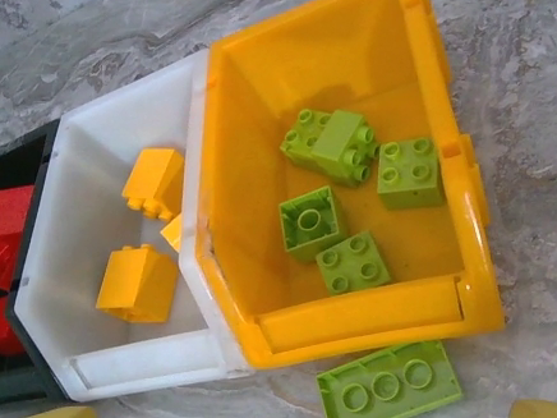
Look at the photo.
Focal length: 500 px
The camera is separated from the surface at (33, 237) by 0.30 m.
The depth at the surface at (230, 45) is 0.29 m.
Looking at the surface at (275, 237) and the surface at (124, 46), the one further back is the surface at (124, 46).
